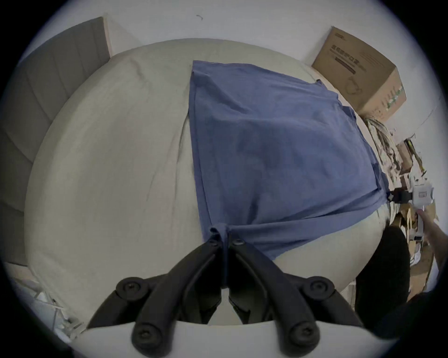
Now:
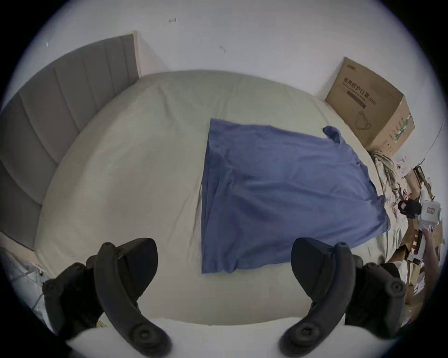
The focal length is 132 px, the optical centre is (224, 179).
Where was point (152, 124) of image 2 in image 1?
[122, 89]
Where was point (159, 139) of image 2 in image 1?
[130, 100]
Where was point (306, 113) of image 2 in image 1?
[295, 72]
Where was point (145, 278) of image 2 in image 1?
on the gripper
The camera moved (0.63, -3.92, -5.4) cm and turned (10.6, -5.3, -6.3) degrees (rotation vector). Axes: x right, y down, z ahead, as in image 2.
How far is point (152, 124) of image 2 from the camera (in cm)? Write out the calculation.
In image 1: (122, 89)
Lens distortion: too large to triangulate
Depth ≈ 31.4 cm
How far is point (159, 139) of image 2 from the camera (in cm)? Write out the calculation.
In image 1: (130, 100)
Lens distortion: too large to triangulate
Depth ≈ 28.6 cm
